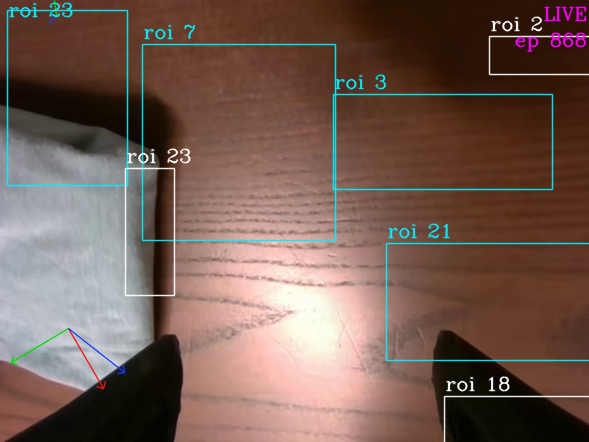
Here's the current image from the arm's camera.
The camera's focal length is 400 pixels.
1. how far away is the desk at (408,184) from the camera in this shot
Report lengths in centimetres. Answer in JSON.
{"result_cm": 17.4}
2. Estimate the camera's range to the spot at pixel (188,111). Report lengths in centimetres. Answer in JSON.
{"result_cm": 17.6}
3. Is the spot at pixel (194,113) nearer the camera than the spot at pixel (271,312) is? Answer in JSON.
{"result": true}
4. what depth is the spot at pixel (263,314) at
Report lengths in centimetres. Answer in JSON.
{"result_cm": 20.4}
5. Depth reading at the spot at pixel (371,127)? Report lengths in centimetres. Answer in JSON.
{"result_cm": 16.8}
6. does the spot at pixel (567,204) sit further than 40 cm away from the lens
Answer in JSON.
{"result": false}
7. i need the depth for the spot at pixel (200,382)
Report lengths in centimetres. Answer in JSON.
{"result_cm": 22.4}
